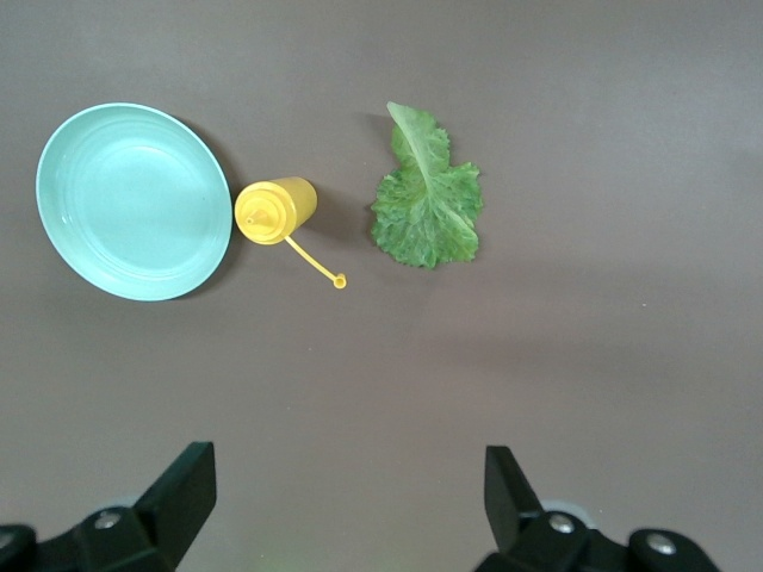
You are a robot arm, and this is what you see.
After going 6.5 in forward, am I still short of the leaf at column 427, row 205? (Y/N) Y.
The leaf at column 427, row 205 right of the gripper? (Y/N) Y.
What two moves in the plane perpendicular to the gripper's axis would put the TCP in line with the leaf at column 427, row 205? Right by 2.3 in, up by 4.2 in.
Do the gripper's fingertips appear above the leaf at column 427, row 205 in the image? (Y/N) N.
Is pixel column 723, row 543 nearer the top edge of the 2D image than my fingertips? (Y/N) N.
